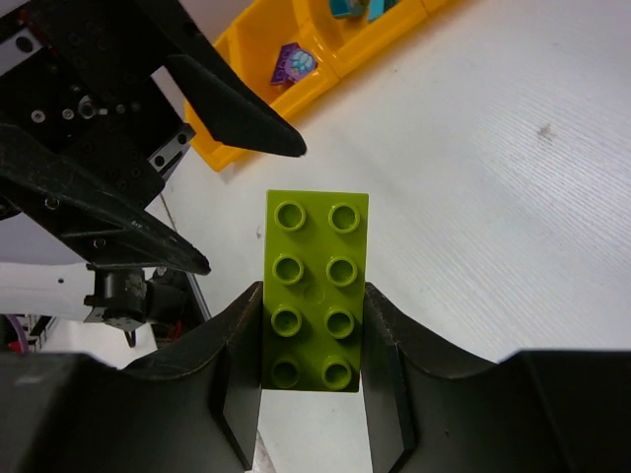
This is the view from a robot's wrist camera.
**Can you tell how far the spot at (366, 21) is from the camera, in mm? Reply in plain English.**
Its depth is about 499 mm.

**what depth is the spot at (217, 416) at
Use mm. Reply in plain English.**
75 mm.

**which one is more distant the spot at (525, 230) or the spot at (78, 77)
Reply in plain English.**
My answer is the spot at (525, 230).

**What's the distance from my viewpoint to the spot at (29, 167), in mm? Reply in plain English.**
Close to 146 mm.

